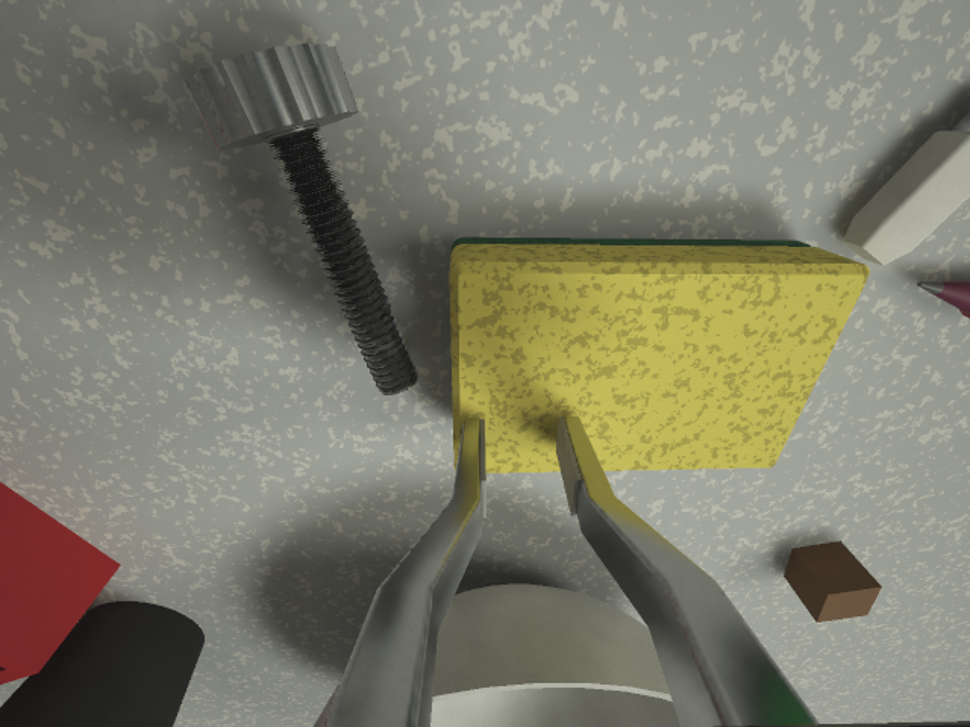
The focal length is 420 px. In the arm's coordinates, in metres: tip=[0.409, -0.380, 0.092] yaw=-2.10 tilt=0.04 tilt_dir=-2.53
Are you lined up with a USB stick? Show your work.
USB stick: pixel (914, 197)
Spot straight below the gripper: (520, 432)
Gap right in the image ≈ 0.098 m
Gap up in the image ≈ 0.057 m
Image right, in the arm's axes = (cos(yaw), sin(yaw)) = (cos(-2.10), sin(-2.10)) = (-0.505, -0.863)
Image up, in the arm's axes = (-sin(yaw), cos(yaw)) = (0.863, -0.505)
Move = gap right × image right + gap up × image up = 0.098 × (-0.505, -0.863) + 0.057 × (0.863, -0.505) = (0.000, -0.113) m
Goal = tip + move = (0.409, -0.380) + (0.000, -0.113) = (0.409, -0.493) m
Distance to move = √(0.000² + (-0.113)²) = 0.113 m
Lined up (within 0.02 m)? 0.113 ≥ 0.02, so no
